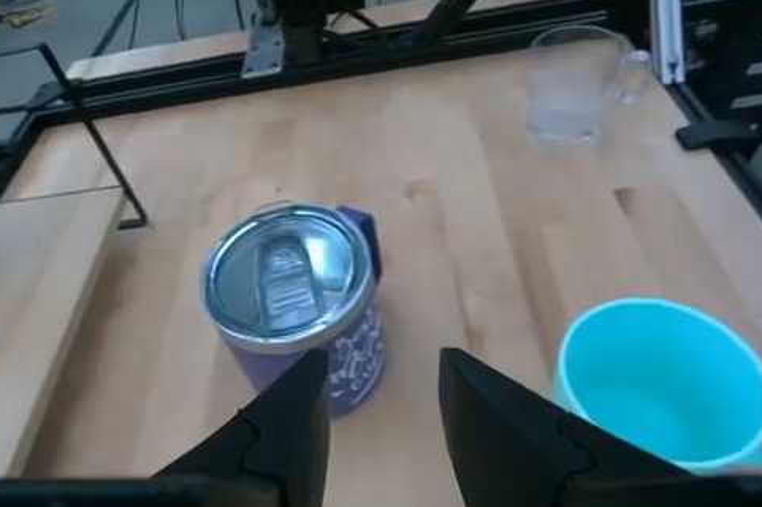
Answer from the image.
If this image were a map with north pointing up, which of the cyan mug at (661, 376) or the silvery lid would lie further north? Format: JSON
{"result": "the silvery lid"}
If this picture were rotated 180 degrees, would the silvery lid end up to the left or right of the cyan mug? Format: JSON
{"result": "right"}
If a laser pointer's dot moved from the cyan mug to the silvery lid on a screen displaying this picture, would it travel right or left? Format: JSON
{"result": "left"}
